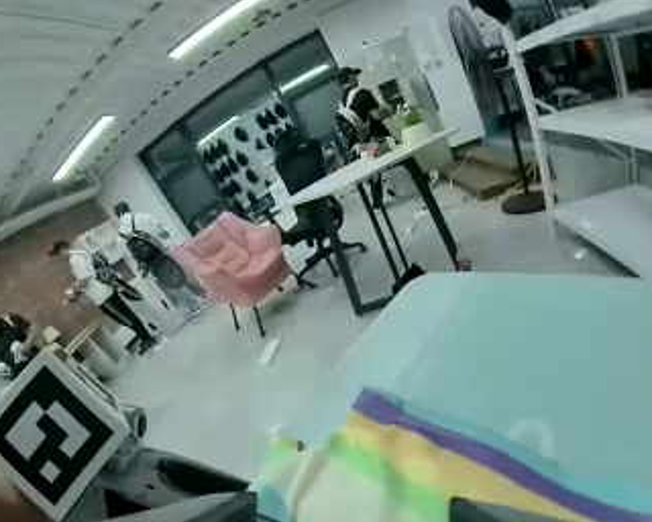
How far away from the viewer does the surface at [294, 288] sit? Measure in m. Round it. 2.7 m
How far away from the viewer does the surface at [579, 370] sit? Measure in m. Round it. 0.2 m
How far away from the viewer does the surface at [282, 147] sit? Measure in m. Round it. 2.3 m
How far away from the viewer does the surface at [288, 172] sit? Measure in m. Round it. 2.3 m
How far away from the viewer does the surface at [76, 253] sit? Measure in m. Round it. 4.3 m
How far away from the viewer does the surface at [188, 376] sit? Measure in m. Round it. 2.3 m
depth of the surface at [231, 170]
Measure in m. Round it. 5.3 m
